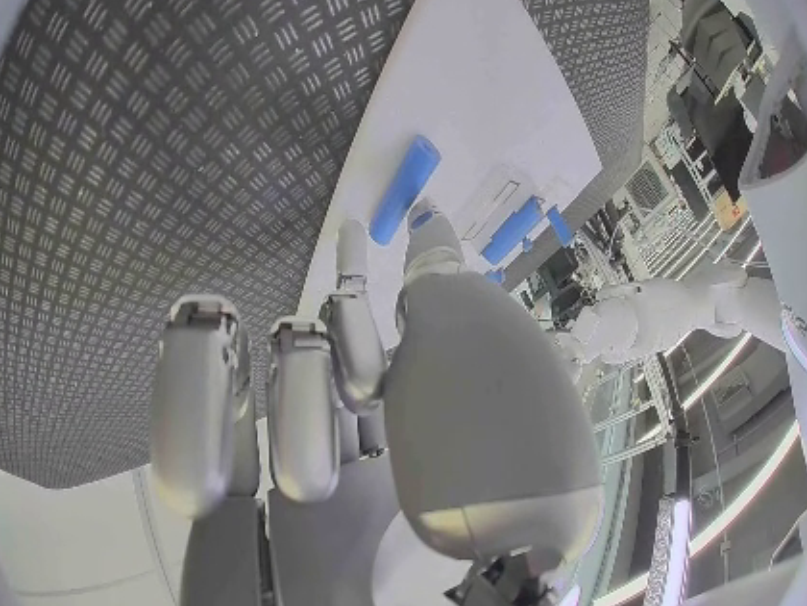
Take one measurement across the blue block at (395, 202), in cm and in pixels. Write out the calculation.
Actual size ≈ 4.8 cm
Endpoints: (374, 238), (431, 143)
Size in the image = √((431 − 374)² + (238 − 143)²) = 111 px
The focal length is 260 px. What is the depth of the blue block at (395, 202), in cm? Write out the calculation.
Distance = focal length × actual size / size in the image = 260 × 4.8 / 111 = 11.2 cm
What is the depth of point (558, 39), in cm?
9.5
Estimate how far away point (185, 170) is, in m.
0.07
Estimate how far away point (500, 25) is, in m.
0.08
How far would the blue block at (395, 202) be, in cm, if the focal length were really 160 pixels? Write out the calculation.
Distance = focal length × actual size / size in the image = 160 × 4.8 / 111 = 6.9 cm
